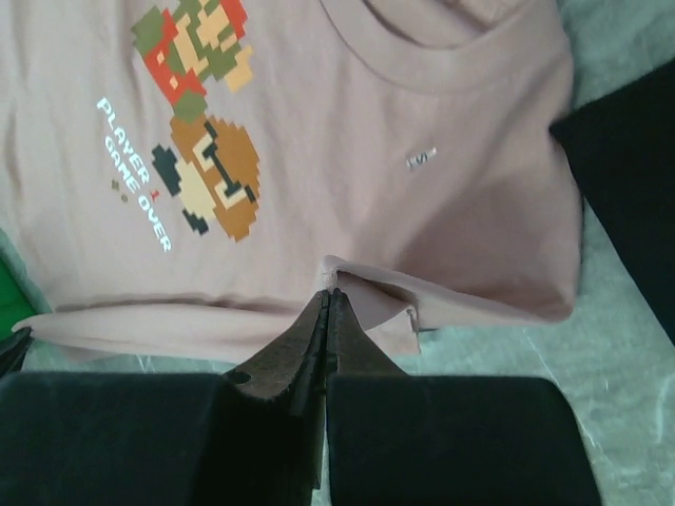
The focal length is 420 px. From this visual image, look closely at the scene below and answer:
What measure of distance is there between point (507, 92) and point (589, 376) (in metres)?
0.171

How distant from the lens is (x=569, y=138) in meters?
0.195

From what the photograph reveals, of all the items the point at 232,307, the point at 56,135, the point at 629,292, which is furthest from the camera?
the point at 56,135

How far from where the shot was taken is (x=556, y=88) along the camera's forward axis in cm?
19.6

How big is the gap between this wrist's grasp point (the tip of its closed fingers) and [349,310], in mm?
26

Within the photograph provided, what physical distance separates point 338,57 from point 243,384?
226mm

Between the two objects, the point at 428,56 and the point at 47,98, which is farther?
the point at 47,98

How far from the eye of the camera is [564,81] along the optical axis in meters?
0.193

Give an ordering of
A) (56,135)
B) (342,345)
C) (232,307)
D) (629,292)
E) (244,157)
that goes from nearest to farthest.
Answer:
(342,345), (629,292), (244,157), (232,307), (56,135)

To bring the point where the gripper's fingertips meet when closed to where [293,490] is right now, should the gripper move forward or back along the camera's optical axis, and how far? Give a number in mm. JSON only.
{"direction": "back", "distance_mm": 80}

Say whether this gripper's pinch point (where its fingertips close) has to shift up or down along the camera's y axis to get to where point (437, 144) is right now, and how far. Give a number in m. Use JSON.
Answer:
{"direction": "up", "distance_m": 0.080}

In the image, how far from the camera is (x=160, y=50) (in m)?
0.306

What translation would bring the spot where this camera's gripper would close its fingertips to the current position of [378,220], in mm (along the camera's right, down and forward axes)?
(27, -38, 126)

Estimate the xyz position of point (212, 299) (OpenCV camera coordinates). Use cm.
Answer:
(-12.3, 4.6, 38.2)

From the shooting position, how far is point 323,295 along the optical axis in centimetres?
13.9

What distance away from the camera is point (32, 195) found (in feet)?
1.539

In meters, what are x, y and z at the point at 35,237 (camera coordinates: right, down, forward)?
(-0.379, -0.016, 0.500)

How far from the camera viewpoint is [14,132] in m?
0.441

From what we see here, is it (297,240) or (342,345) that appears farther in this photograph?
(297,240)

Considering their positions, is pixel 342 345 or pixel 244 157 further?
pixel 244 157

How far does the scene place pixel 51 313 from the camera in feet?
1.674

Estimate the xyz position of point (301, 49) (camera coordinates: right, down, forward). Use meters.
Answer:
(-0.028, -0.126, 0.257)

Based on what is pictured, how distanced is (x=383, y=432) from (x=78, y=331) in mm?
571

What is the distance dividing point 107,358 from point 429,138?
0.496 metres

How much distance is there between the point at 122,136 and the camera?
1.185ft

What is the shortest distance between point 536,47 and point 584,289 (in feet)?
0.425

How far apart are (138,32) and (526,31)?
27.4 centimetres
